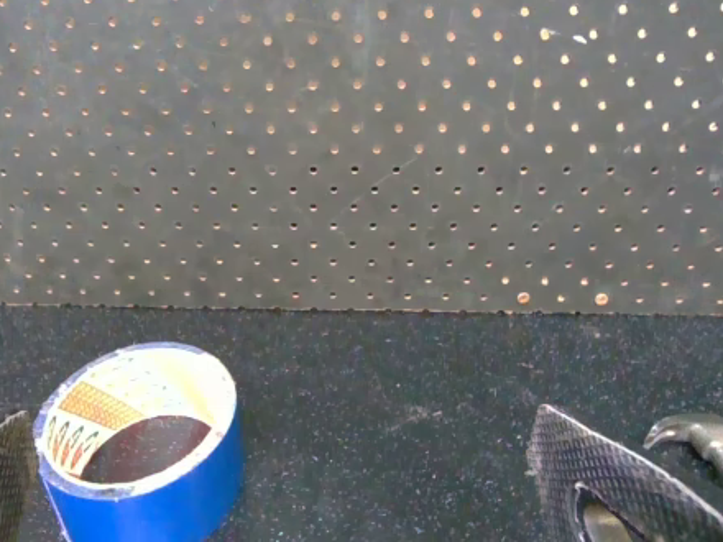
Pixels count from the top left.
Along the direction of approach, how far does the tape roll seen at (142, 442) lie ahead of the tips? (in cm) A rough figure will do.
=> 13 centimetres.
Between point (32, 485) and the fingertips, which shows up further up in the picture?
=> The fingertips.
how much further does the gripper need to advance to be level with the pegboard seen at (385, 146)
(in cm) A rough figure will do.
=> 25 centimetres.
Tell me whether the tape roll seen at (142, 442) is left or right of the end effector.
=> Left.
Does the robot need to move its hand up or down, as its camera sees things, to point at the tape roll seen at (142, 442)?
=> Down.
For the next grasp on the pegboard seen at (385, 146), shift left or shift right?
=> Right.
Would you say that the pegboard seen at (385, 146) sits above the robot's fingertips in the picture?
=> Yes.
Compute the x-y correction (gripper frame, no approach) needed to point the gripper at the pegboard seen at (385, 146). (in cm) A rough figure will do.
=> Right 6 centimetres / down 3 centimetres.
